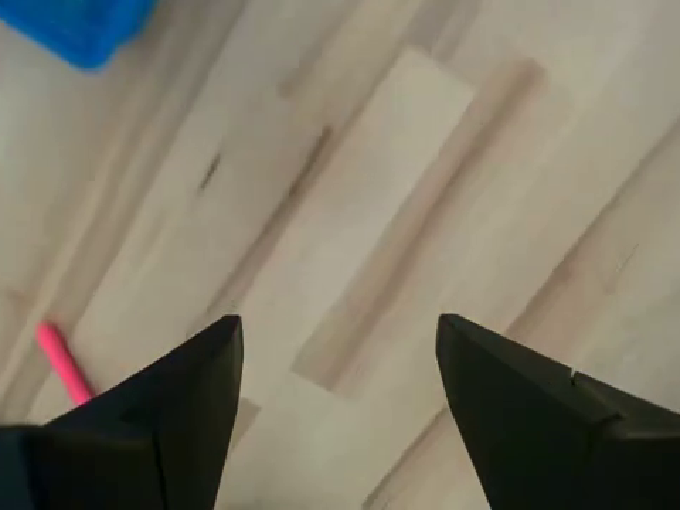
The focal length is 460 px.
1. Which side of the pink marker at pixel (51, 342) do I put my fingers on to slide it closer to the gripper, left or right, in the camera view?
left
2. Poking the pink marker at pixel (51, 342) so it moves away from the image's vertical centre line: left or right side?
right
